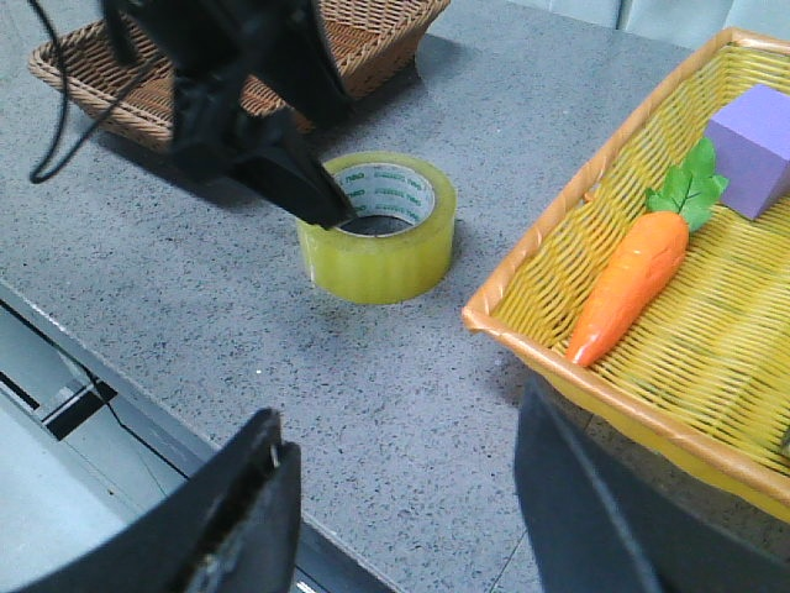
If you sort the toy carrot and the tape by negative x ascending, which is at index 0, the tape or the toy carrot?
The toy carrot
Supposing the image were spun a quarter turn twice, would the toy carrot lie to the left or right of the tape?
Left
